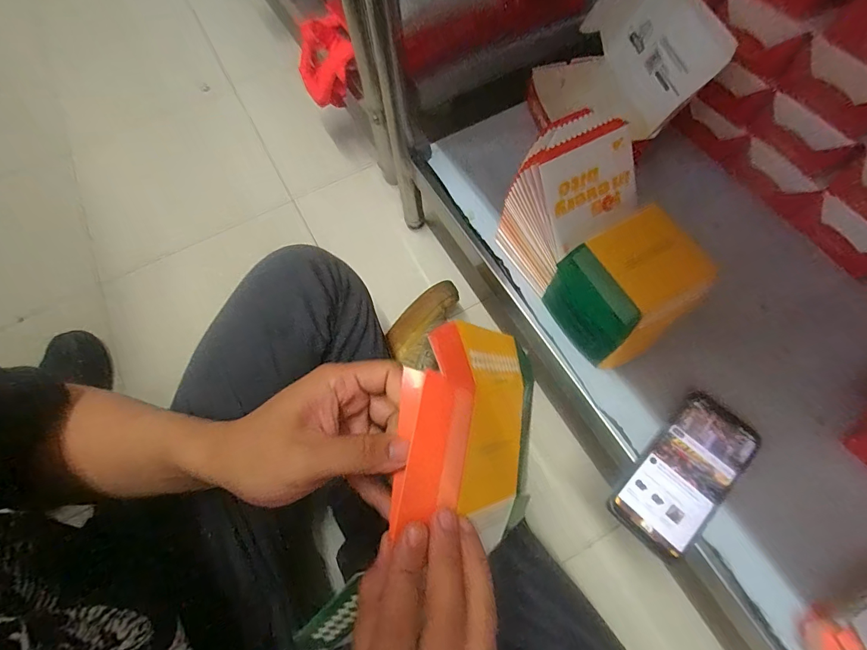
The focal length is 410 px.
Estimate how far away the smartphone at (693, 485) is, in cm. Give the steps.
Edge pixels: (733, 412), (638, 538)
True size across the line of sight ≈ 16.4 cm
Apparent size = √((733 − 638)² + (538 − 412)²) = 158 px
Distance from the camera = focal length × true size / apparent size = 410 × 16.4 / 158 = 42.6 cm
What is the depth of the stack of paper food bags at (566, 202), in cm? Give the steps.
Edge pixels: (498, 245), (628, 125)
True size across the line of sight ≈ 20.1 cm
Apparent size = √((628 − 498)² + (245 − 125)²) = 177 px
Distance from the camera = focal length × true size / apparent size = 410 × 20.1 / 177 = 46.6 cm
